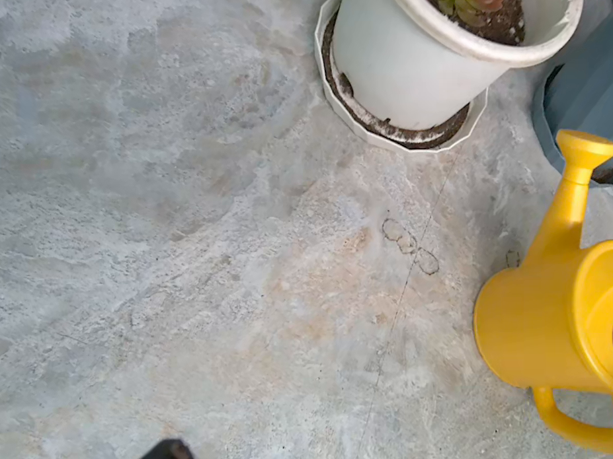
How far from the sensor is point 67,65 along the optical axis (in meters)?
0.343

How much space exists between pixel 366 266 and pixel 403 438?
12.2 centimetres

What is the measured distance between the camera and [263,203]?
348 millimetres

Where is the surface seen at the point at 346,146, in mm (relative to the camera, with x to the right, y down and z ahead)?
(36, -65, 370)

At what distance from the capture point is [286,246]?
13.54 inches

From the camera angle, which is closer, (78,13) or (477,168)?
(78,13)

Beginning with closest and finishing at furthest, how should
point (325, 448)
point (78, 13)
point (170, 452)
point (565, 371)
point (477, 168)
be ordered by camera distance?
point (170, 452) < point (565, 371) < point (325, 448) < point (78, 13) < point (477, 168)

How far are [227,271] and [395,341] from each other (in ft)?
0.436

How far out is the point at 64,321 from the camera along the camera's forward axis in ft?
1.015

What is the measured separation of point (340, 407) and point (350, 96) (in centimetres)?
22.8

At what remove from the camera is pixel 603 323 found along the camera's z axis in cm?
24.9

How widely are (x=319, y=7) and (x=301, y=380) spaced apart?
29.1 centimetres

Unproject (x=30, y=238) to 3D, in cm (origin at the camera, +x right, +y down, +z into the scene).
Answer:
(-16.0, 0.3, 31.6)

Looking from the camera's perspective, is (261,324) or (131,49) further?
(131,49)

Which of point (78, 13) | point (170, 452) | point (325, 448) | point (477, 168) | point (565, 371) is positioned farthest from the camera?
point (477, 168)

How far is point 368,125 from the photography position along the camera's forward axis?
0.369m

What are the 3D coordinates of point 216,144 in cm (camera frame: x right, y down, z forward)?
(-6.2, -5.9, 35.1)

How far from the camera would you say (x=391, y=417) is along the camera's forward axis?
1.087 feet

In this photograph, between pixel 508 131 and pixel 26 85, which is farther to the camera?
pixel 508 131

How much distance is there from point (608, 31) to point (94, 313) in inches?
16.85

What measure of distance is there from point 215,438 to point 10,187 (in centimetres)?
19.2

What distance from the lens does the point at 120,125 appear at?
1.117 feet

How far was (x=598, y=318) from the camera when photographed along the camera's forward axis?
0.818ft
